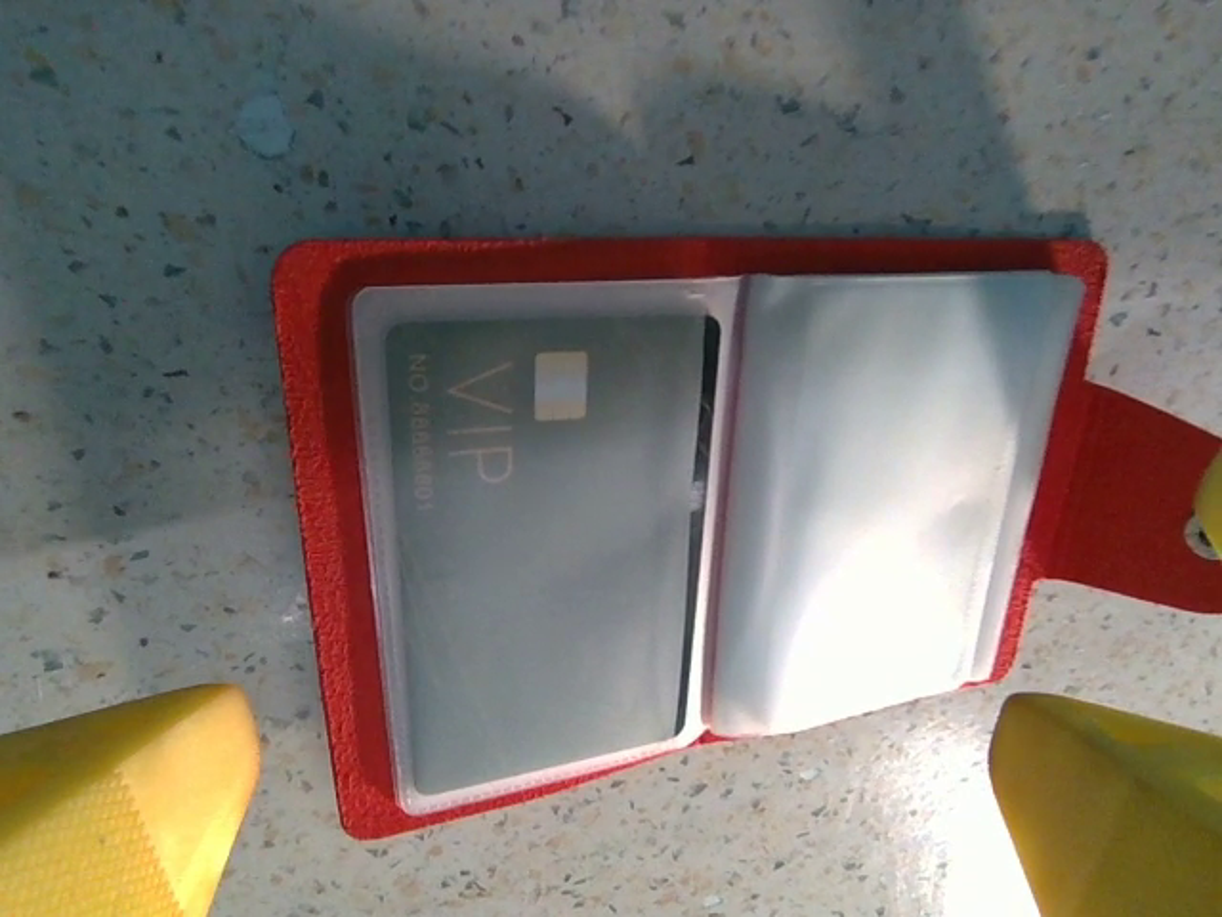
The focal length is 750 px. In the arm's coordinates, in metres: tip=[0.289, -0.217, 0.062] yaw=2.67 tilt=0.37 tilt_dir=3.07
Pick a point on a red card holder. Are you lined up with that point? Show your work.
Red card holder: at (1121, 472)
Where the gripper would land: (546, 586)
Gap right in the image ≈ 0.123 m
Gap up in the image ≈ 0.009 m
Image right, in the arm's axes = (cos(yaw), sin(yaw)) = (cos(2.67), sin(2.67)) = (-0.891, 0.454)
Image up, in the arm's axes = (-sin(yaw), cos(yaw)) = (-0.454, -0.891)
Move = gap right × image right + gap up × image up = 0.123 × (-0.891, 0.454) + 0.009 × (-0.454, -0.891) = (-0.114, 0.048) m
Goal = tip + move = (0.289, -0.217) + (-0.114, 0.048) = (0.175, -0.169) m
Distance to move = √((-0.114)² + 0.048²) = 0.124 m
Lined up (within 0.02 m)? 0.124 ≥ 0.02, so no
